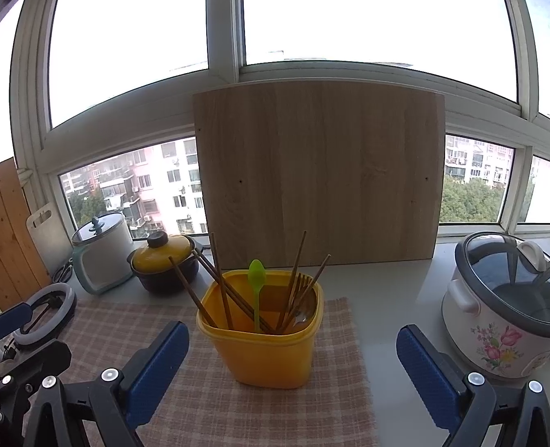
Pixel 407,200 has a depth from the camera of 50.7cm.
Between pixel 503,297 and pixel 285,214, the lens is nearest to pixel 503,297.
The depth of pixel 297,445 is 21.8cm.
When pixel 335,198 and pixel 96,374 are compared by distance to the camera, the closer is pixel 96,374.
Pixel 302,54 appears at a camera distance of 49.6cm.
